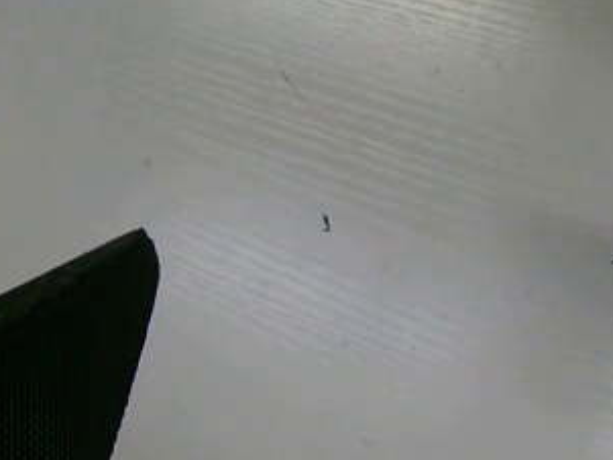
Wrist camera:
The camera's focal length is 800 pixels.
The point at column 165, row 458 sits 14.1 inches from the camera.
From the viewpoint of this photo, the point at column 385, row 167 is 11.3 inches away.
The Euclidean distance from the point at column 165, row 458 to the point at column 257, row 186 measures 5.0 inches.
